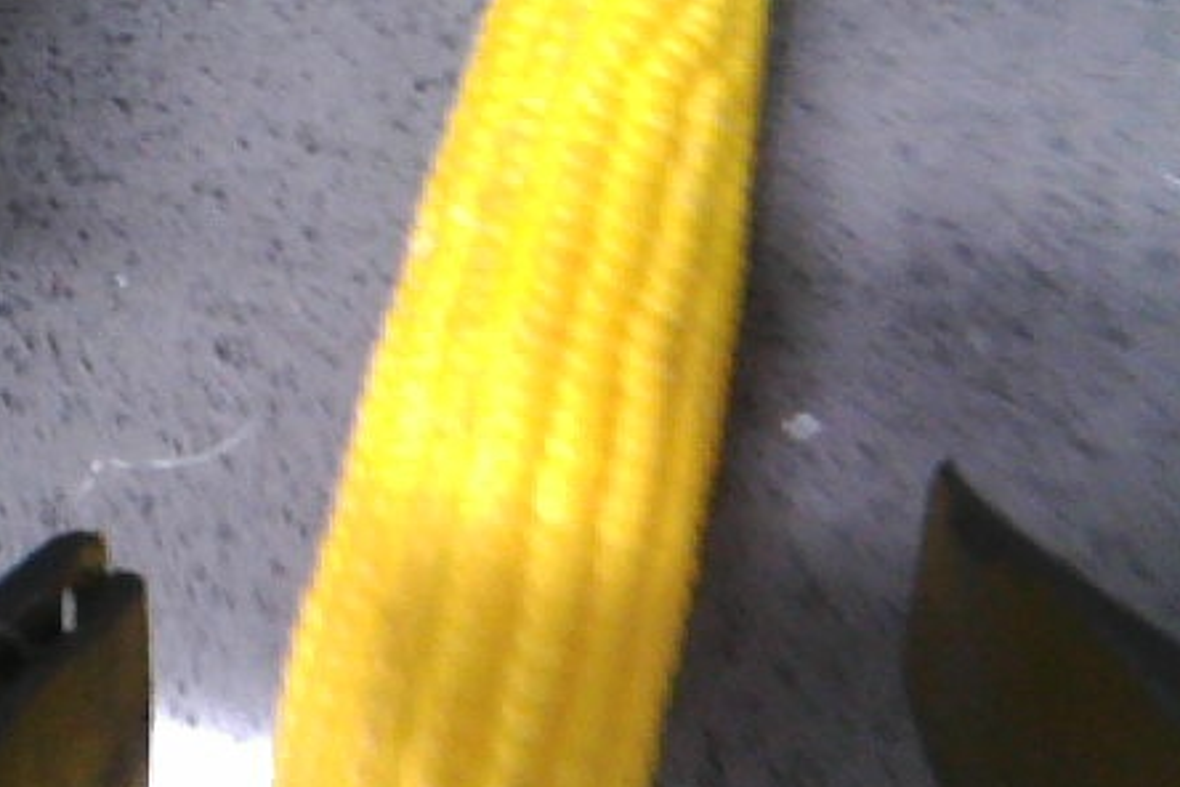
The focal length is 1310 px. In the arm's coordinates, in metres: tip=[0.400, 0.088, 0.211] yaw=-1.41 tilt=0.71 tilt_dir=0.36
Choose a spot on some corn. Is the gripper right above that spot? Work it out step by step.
Corn: at (492, 610)
Where the gripper would land: (601, 648)
Error right in the picture ≈ -0.013 m
Error up in the picture ≈ 0.004 m
Picture right, in the arm's axes = (cos(yaw), sin(yaw)) = (cos(-1.41), sin(-1.41)) = (0.160, -0.987)
Picture up, in the arm's axes = (-sin(yaw), cos(yaw)) = (0.987, 0.160)
Move = error right × picture right + error up × picture up = -0.013 × (0.160, -0.987) + 0.004 × (0.987, 0.160) = (0.002, 0.013) m
New position = tip + move = (0.400, 0.088) + (0.002, 0.013) = (0.402, 0.101) m
Length of the move = √(0.002² + 0.013²) = 0.013 m
Lined up (within 0.02 m)? 0.013 < 0.02, so yes
